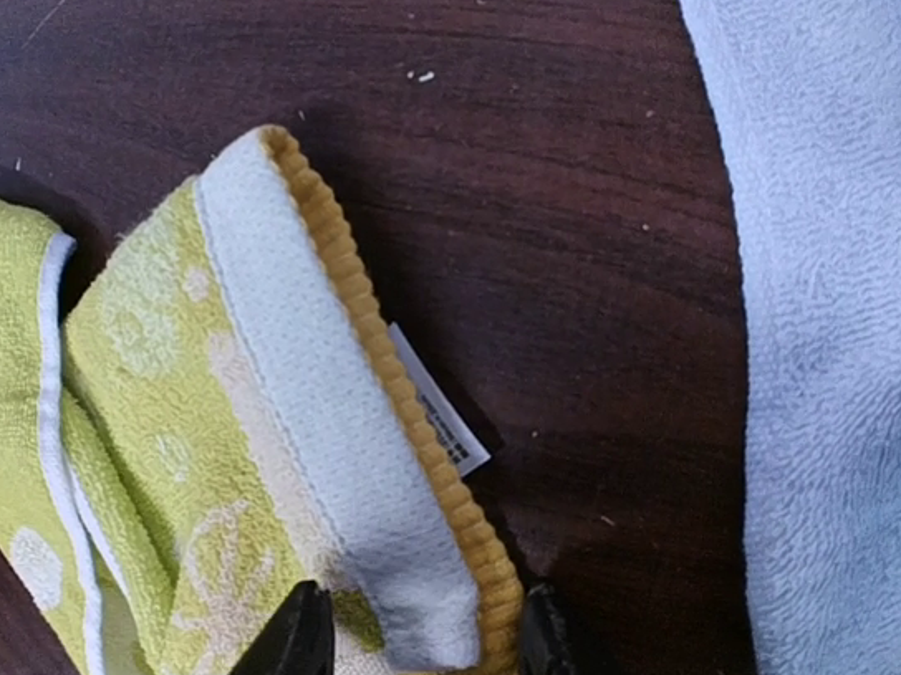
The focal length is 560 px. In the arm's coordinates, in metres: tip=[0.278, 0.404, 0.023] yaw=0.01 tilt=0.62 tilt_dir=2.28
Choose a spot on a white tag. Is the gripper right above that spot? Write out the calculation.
White tag: pixel (467, 445)
Going straight down, the gripper lands at: (424, 606)
Gap right in the image: about 0.006 m
Gap up in the image: about 0.030 m
Image right, in the arm's axes = (cos(yaw), sin(yaw)) = (cos(0.01), sin(0.01)) = (1.000, 0.010)
Image up, in the arm's axes = (-sin(yaw), cos(yaw)) = (-0.010, 1.000)
Move = gap right * image right + gap up * image up = 0.006 * (1.000, 0.010) + 0.030 * (-0.010, 1.000) = (0.006, 0.030) m
New position = tip + move = (0.278, 0.404) + (0.006, 0.030) = (0.284, 0.434) m
Length of the move = sqrt(0.006^2 + 0.030^2) = 0.031 m
Lined up (within 0.02 m)? 0.031 >= 0.02, so no
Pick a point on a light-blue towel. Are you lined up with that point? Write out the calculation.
Light-blue towel: pixel (810, 7)
Going straight down, the gripper lands at: (424, 606)
Gap right in the image: about 0.071 m
Gap up in the image: about 0.098 m
Image right, in the arm's axes = (cos(yaw), sin(yaw)) = (cos(0.01), sin(0.01)) = (1.000, 0.010)
Image up, in the arm's axes = (-sin(yaw), cos(yaw)) = (-0.010, 1.000)
Move = gap right * image right + gap up * image up = 0.071 * (1.000, 0.010) + 0.098 * (-0.010, 1.000) = (0.070, 0.099) m
New position = tip + move = (0.278, 0.404) + (0.070, 0.099) = (0.348, 0.503) m
Length of the move = sqrt(0.070^2 + 0.099^2) = 0.121 m
Lined up (within 0.02 m)? 0.121 >= 0.02, so no
